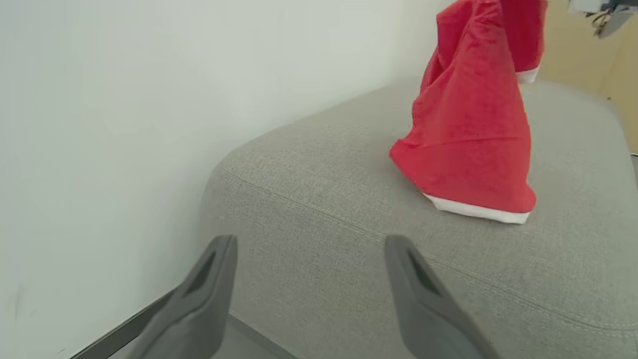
The range from the camera to the spot at pixel (506, 186) is 36 cm.
As the crow flies, the spot at pixel (506, 186) to the spot at pixel (490, 158) is 3 cm.
The range from the camera to the spot at pixel (214, 214) is 49 cm.
Along the camera's viewing axis, the spot at pixel (490, 158) is 36 cm out.
The segment joining the spot at pixel (557, 288) and the spot at pixel (214, 214) has a length of 40 cm.
